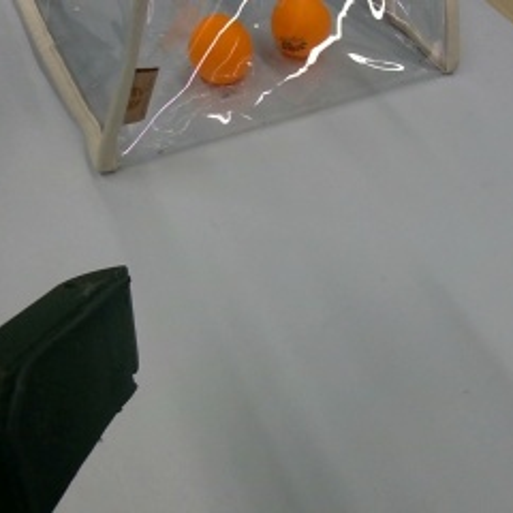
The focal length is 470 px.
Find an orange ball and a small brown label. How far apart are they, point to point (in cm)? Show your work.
Orange ball: pixel (221, 54), depth ≈ 28.3 cm
Small brown label: pixel (146, 73), depth ≈ 22.4 cm
Difference across the image ≈ 4.3 cm
Depth difference = 28.3 - 22.4 = 5.9 cm
Distance = √(difference across the image² + depth difference²) = √(4.3² + 5.9²) = 7.3 cm
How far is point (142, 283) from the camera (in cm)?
22.0
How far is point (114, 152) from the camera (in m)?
0.242
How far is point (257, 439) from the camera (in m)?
0.189
